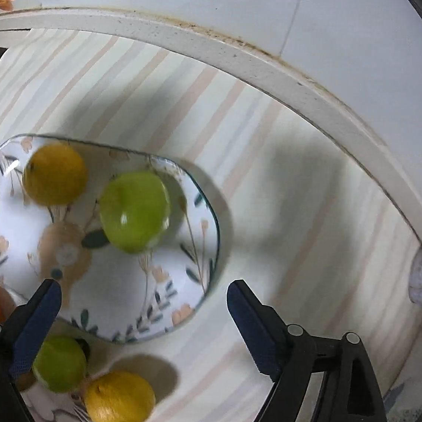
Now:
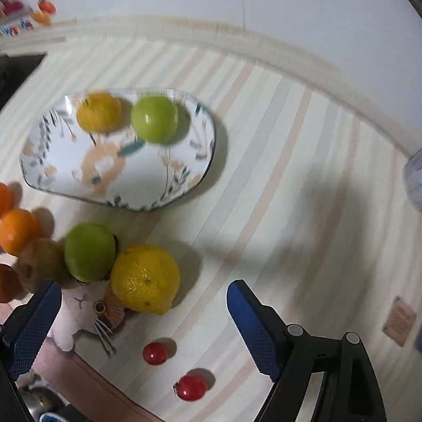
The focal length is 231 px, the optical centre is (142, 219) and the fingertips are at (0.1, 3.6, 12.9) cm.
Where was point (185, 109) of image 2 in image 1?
[180, 190]
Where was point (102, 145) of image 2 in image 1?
[62, 224]
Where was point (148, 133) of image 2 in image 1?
[124, 243]
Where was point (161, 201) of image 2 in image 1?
[138, 329]
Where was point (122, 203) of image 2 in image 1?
[90, 325]
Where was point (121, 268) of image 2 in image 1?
[92, 400]
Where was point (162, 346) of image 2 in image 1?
out of view
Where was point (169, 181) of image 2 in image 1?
[149, 297]
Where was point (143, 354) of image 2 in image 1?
out of view
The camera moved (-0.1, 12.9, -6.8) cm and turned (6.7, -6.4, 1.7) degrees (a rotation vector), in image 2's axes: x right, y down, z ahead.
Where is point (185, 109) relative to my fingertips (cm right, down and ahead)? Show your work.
Match in image 1: (180, 190)
Lens distortion: too large to triangulate
Depth ≈ 25.0 cm
Right of the camera ≈ 5.1 cm
Down from the camera ≈ -13.1 cm
From the fingertips = (right, down, depth) - fingertips = (5.1, -13.1, 25.0) - (0.1, 3.6, 12.9) = (5.0, -16.7, 12.1) cm
Between the fingers? no
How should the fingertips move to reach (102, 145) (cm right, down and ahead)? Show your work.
Match in image 1: (62, 224)
Lens distortion: small
With the camera's turn undone = (62, 224) rotated by (-6.7, 6.4, -1.7) degrees = (90, 253)
Shift in y = 253 - 145 = 108 px
Pixels from centre = 253 - 219 = 34 px
Depth = (focal length · move down - pixels from centre · move ahead) / shift = (231 · 12.9 - 34 · (-6.8)) / 108 = (2979.9 - (-231.2)) / 108 = 3211.1 / 108 = 29.7 cm
Right of the camera ≈ -5.4 cm
Down from the camera ≈ -10.0 cm
From the fingertips = (right, down, depth) - fingertips = (-5.4, -10.0, 29.7) - (0.1, 3.6, 12.9) = (-5.5, -13.6, 16.8) cm
Between the fingers? no
